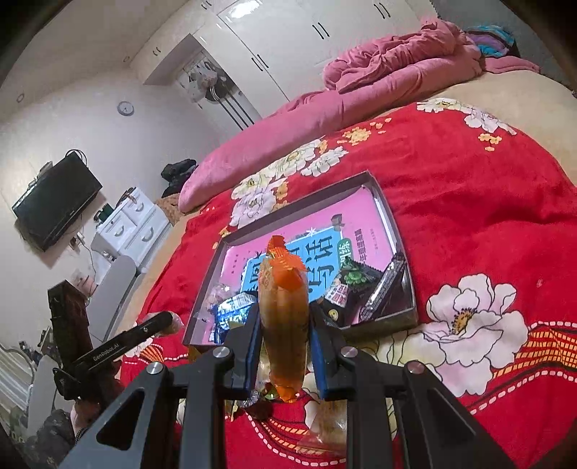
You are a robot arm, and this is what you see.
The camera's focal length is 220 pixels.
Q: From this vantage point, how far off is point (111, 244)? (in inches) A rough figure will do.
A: 46 in.
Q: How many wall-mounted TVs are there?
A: one
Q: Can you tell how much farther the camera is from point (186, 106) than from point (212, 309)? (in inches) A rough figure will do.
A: 89 in.
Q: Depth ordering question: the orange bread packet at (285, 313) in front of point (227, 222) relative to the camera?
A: Yes.
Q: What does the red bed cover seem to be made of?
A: fabric
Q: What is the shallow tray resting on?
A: a red floral blanket
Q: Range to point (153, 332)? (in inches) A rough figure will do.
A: 8 in.
